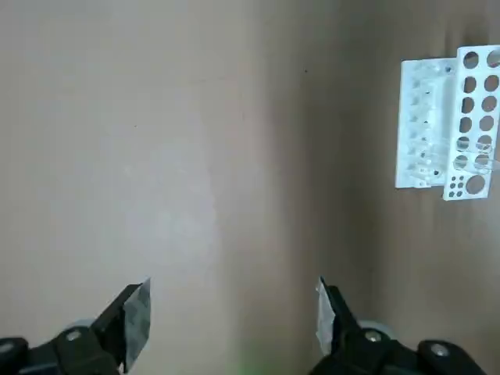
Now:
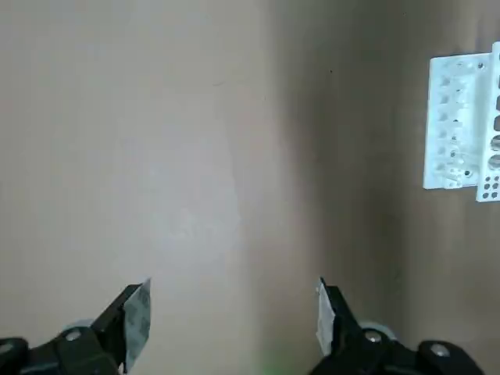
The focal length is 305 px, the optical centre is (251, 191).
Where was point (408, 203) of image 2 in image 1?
[382, 202]
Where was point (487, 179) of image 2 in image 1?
[453, 178]
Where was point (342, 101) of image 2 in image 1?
[317, 101]
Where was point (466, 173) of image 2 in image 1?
[435, 172]
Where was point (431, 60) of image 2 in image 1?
[402, 63]
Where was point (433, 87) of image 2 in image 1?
[405, 89]
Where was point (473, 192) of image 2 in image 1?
[441, 191]
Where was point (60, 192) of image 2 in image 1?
[31, 191]
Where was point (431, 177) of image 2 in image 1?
[403, 177]
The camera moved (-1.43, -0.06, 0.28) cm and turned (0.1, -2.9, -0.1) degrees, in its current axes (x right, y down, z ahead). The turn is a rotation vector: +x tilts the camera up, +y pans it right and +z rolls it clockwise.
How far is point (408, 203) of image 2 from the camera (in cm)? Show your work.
Match in image 1: (382, 202)
Lens distortion: small
Without the rotation = (382, 202) rotated by (-0.1, 2.9, 0.1) degrees = (401, 203)
Shift in x = 401 − 408 = -7 px, too small to triangulate
Estimated depth ≈ 55.1 cm
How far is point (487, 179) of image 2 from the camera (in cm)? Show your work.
Match in image 1: (453, 178)
Lens distortion: small
Without the rotation = (453, 178) rotated by (-0.1, 2.9, 0.1) degrees = (476, 178)
Shift in x = 476 − 487 = -11 px
Pixels from centre = 476 − 251 = 225 px
Depth = (focal length × move right − pixels from centre × move ahead) / shift = (305 × (-1.43) − 225 × 0.28) / (-11) = (-436.15 − 63) / (-11) = -499.15 / (-11) = 45.4 cm
